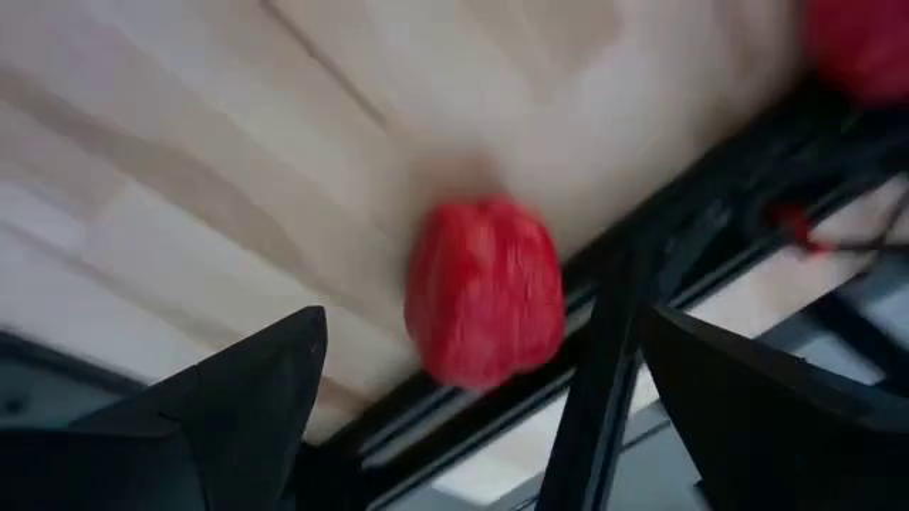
Check whether the width of the pepper is under 1 inch.
No.
In this picture, how far from the camera is the pepper? Tell me briefly.
It's 7.4 inches away.
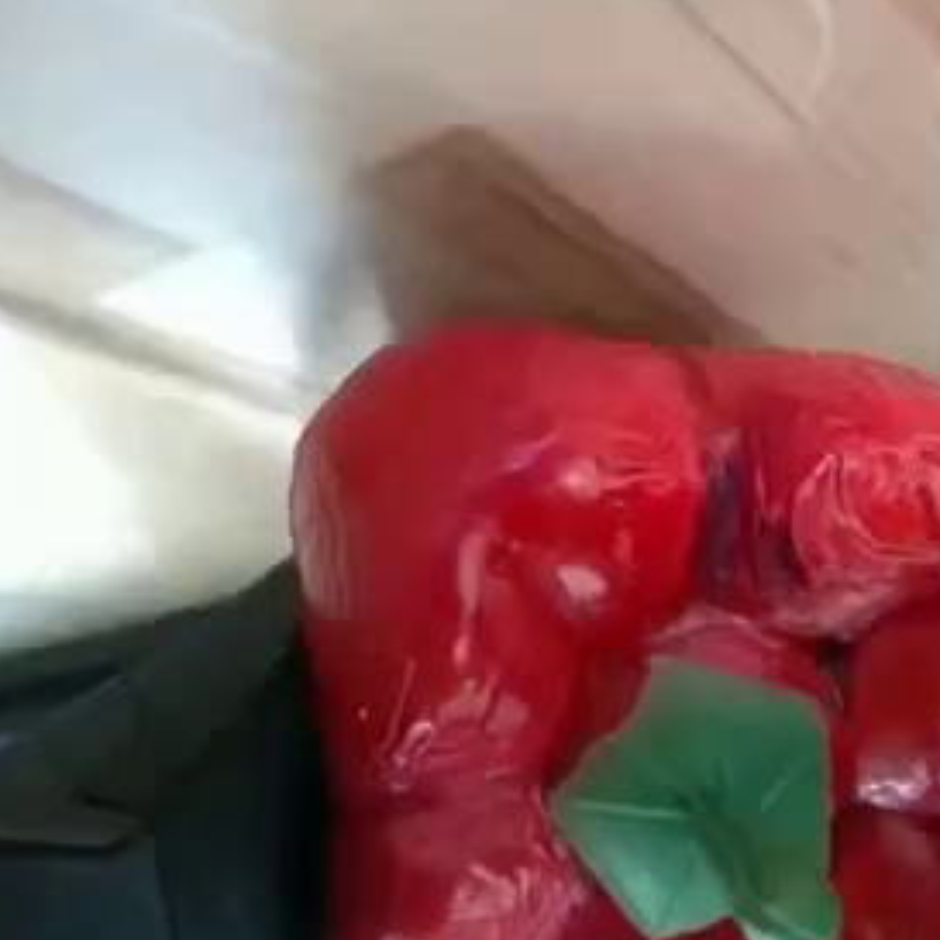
In this picture, how far from the camera is the stem cap? Tell me briefly.
It's 2.9 inches away.
